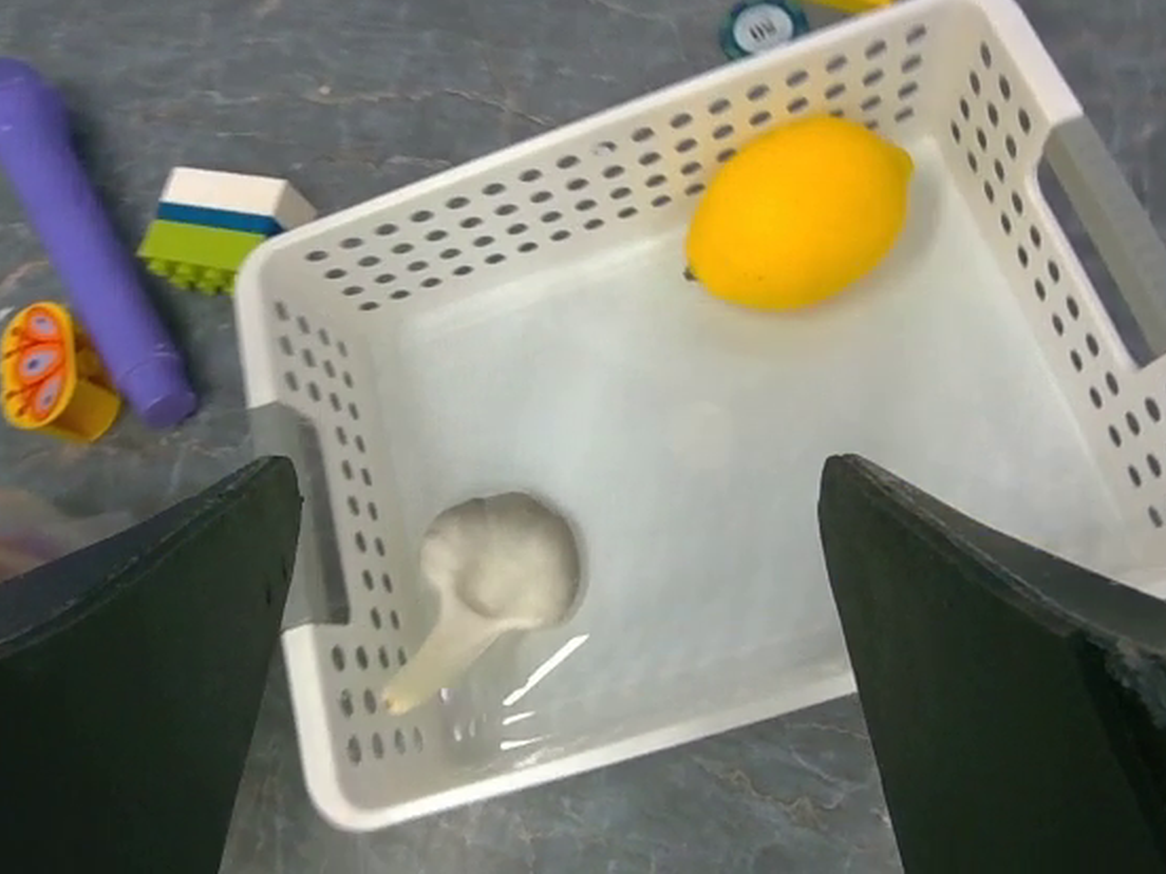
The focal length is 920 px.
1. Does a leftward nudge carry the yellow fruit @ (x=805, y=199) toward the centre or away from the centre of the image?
Toward the centre
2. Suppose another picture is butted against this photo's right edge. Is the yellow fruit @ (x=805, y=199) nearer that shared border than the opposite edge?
Yes
